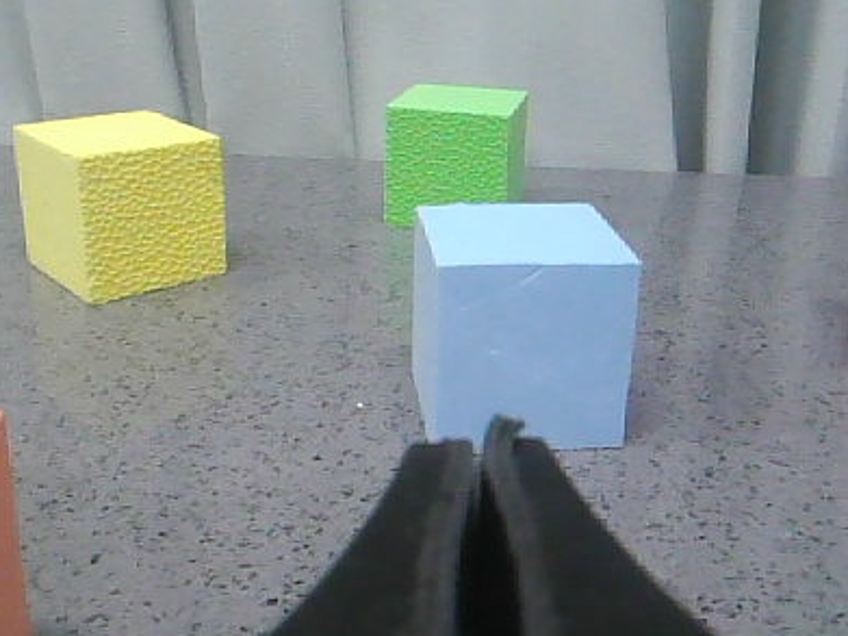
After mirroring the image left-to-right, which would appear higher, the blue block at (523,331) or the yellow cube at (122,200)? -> the yellow cube
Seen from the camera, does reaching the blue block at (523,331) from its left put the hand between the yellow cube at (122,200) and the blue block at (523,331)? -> yes
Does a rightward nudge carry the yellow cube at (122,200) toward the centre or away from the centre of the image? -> toward the centre
